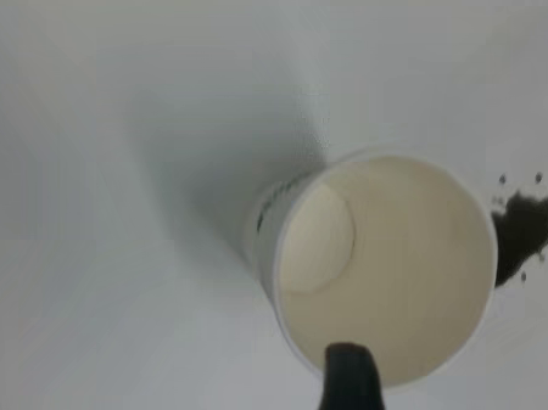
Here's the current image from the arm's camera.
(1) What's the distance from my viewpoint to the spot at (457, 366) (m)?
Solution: Roughly 0.432 meters from the viewpoint.
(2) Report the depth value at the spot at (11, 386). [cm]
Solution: Roughly 36.4 centimeters from the viewpoint.
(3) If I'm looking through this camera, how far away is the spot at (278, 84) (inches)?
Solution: Estimated at 15.1 inches.
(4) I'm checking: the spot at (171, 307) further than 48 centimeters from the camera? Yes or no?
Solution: no
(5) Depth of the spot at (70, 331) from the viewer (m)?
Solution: Close to 0.369 meters.
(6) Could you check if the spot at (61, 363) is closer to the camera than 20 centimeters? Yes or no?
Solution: no
